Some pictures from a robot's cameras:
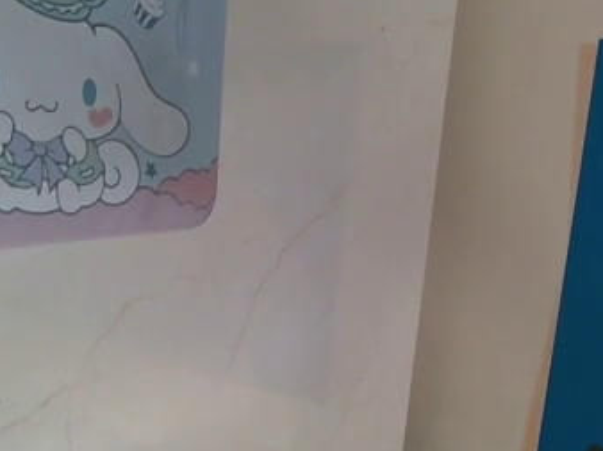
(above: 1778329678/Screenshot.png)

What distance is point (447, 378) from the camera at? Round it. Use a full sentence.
Seen from the camera, point (447, 378) lies at a depth of 0.74m.
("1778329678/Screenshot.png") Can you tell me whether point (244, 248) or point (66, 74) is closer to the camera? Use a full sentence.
Point (244, 248) and point (66, 74) differ in depth, and the closer of them is point (66, 74).
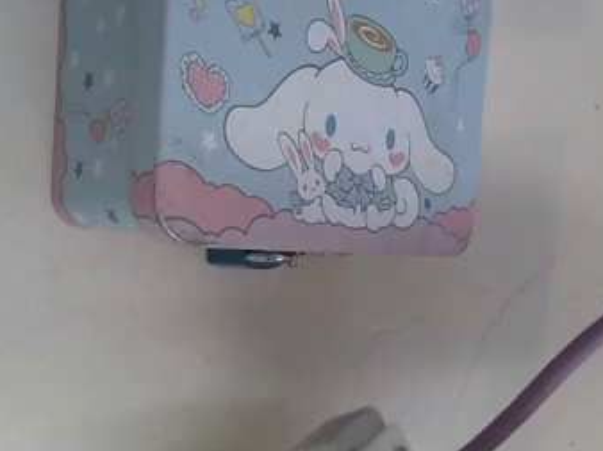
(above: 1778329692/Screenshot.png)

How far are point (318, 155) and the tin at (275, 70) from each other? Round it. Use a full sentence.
A string stretched from point (318, 155) to the tin at (275, 70) would measure 0.03m.
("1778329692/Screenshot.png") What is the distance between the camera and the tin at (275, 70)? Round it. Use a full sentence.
The camera's distance to the tin at (275, 70) comes out to 0.24m.
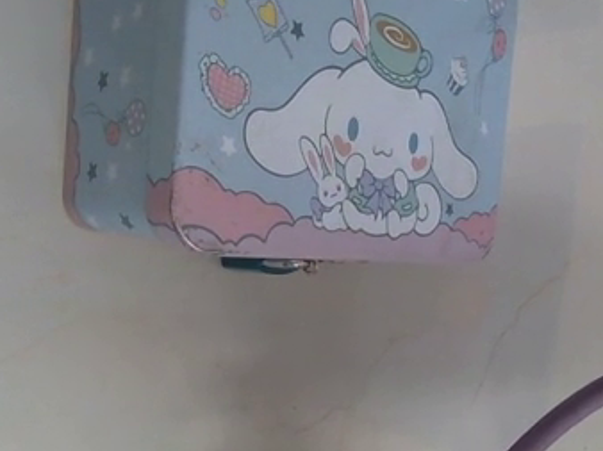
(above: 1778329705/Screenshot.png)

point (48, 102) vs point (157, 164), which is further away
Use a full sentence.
Of point (48, 102) and point (157, 164), the one sitting further away is point (48, 102).
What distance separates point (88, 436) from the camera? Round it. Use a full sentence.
The scene depth at point (88, 436) is 0.27m.
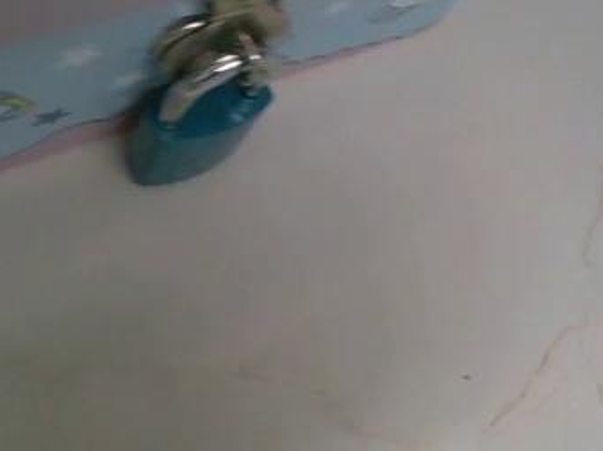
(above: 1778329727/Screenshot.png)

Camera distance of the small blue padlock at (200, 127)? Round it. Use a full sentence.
From the viewpoint of this photo, the small blue padlock at (200, 127) is 0.13m away.
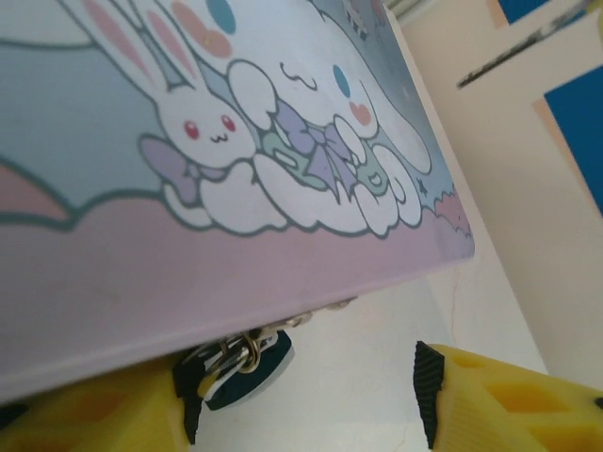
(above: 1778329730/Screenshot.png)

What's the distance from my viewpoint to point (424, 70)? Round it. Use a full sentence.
The estimated depth of point (424, 70) from the camera is 0.59m.
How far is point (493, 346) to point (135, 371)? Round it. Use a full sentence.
Taking depth into account, point (493, 346) and point (135, 371) are 0.35m apart.
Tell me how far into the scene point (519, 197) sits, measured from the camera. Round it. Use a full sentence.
Looking through the camera, point (519, 197) is about 0.53m away.
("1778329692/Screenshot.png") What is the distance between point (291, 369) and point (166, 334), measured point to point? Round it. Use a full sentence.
The real-world distance between point (291, 369) and point (166, 334) is approximately 0.08m.
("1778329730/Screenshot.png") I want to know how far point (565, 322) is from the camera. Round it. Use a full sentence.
Relative to the camera, point (565, 322) sits at a depth of 0.50m.
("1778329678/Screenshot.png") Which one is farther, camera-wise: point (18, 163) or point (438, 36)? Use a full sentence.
Between point (18, 163) and point (438, 36), the more distant from the lens is point (438, 36).
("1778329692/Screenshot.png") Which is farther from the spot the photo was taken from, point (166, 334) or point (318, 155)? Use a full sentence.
Comparing how far point (166, 334) and point (318, 155) are from the camera, the farther is point (166, 334).
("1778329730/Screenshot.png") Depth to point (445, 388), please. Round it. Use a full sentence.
Point (445, 388) sits 0.07m from the camera.
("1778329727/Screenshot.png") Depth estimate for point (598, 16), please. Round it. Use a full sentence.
The z-distance from the camera to point (598, 16) is 0.21m.
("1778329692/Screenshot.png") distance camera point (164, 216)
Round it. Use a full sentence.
The estimated depth of point (164, 216) from the camera is 0.21m.
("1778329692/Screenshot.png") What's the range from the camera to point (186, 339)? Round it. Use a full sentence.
The scene depth at point (186, 339) is 0.31m.
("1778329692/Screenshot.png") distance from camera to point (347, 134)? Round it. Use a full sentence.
Point (347, 134) sits 0.27m from the camera.
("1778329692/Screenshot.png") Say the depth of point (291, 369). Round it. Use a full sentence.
Measured from the camera, point (291, 369) is 0.35m away.
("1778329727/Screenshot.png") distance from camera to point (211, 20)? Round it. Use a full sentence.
Measured from the camera, point (211, 20) is 0.10m away.
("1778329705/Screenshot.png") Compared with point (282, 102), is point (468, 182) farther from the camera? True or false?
true
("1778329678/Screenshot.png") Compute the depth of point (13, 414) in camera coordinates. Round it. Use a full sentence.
The camera is separated from point (13, 414) by 0.30m.
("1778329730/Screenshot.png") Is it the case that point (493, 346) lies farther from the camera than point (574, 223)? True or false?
false
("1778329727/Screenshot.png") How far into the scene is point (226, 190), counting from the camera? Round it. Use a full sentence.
Point (226, 190) sits 0.15m from the camera.
